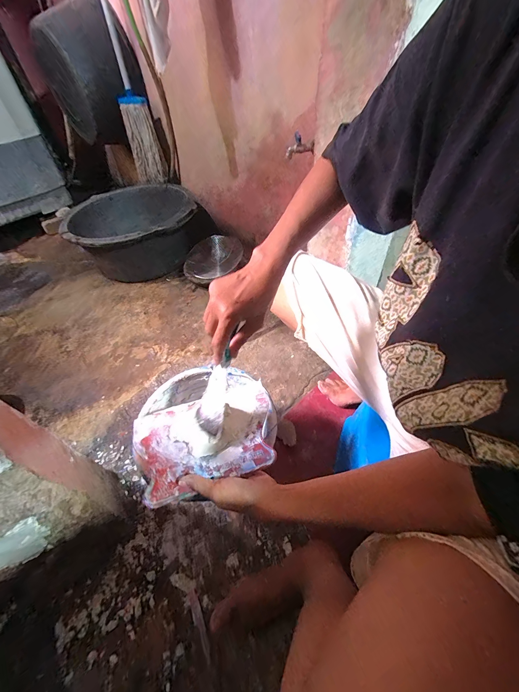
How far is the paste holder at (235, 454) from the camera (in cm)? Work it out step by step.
Endpoints: (132, 435), (276, 435)
Real size ≈ 21.4 cm
Apparent size = 276 − 132 = 144 px
Focal length ≈ 280 px
Distance = focal length × real size / apparent size = 280 × 21.4 / 144 = 41.6 cm
